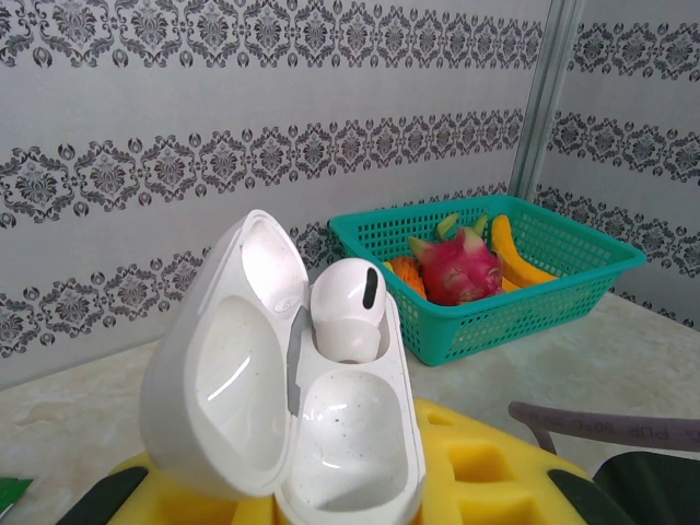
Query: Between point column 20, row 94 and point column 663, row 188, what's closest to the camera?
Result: Point column 20, row 94
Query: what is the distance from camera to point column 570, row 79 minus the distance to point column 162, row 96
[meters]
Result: 0.30 metres
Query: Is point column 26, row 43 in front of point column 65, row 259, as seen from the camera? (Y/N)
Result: Y
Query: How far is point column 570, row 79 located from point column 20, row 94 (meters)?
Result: 0.77 metres
